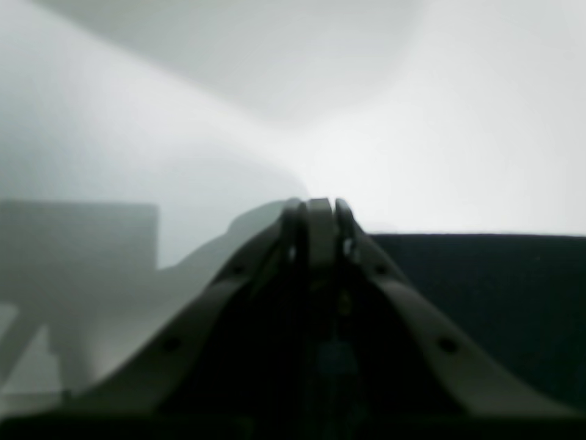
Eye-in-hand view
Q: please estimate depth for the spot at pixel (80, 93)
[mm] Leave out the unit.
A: 105
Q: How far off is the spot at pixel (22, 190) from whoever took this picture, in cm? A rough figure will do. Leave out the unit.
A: 11
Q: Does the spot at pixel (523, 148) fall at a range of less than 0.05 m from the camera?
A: no
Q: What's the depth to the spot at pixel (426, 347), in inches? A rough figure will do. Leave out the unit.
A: 2
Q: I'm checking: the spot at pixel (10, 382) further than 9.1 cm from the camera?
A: yes
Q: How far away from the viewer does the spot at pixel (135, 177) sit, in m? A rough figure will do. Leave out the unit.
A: 0.11
